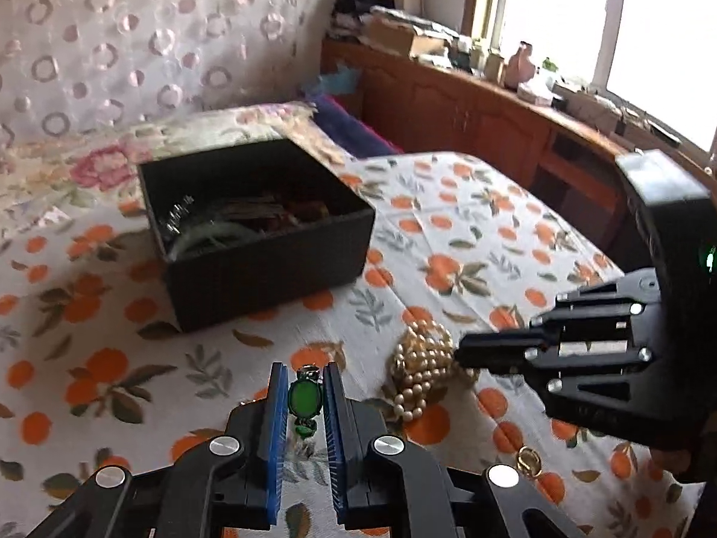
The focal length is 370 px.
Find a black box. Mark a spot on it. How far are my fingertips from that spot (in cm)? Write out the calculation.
Where the fingertips would meet: at (305, 378), depth: about 13.1 cm
Black box: at (214, 286), depth: about 19.6 cm
Ahead = object depth - fingertip depth = 19.6 - 13.1 = 6.5 cm
Right of the fingertips: about -4.9 cm
Down from the fingertips: about -3.2 cm
Distance = sqrt(ahead^2 + right^2 + down^2) = sqrt(6.5^2 + (-4.9)^2 + (-3.2)^2) = 8.7 cm
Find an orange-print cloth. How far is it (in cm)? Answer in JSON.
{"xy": [56, 365], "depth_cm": 18.4}
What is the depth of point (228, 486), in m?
0.07
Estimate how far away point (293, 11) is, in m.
1.72
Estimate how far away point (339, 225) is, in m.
0.21
